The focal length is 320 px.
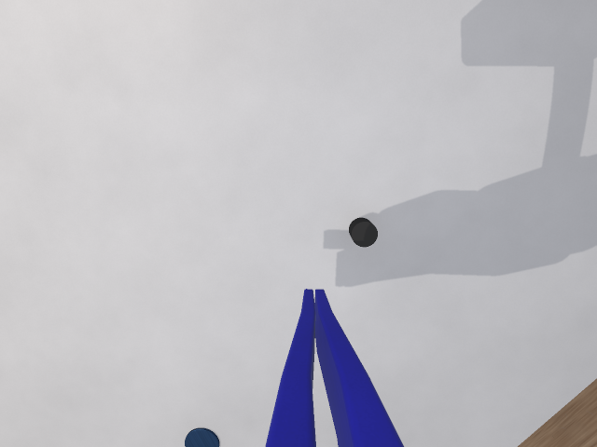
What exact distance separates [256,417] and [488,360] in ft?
0.551

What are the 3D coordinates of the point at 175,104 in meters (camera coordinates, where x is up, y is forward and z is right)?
(0.072, 0.197, -0.075)

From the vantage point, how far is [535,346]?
0.218m

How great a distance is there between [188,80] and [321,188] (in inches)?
4.05

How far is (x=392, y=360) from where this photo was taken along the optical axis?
22.4 centimetres

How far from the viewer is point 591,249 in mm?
204

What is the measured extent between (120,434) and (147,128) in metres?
0.225

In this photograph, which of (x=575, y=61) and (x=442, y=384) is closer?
(x=575, y=61)

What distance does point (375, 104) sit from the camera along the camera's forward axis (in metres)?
0.193

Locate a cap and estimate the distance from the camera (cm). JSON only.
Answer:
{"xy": [363, 232], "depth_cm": 19.3}

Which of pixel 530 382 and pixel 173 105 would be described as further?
pixel 530 382

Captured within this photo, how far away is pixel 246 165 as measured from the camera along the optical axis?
0.664ft

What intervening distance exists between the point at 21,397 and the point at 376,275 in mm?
275

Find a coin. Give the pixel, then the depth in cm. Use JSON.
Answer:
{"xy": [201, 439], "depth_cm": 23.9}

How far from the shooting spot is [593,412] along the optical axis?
499 millimetres

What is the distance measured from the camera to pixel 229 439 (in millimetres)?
240

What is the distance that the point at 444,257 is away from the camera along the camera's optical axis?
8.21 inches

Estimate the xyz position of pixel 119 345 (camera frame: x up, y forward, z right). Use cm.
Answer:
(-8.7, 22.9, -12.6)
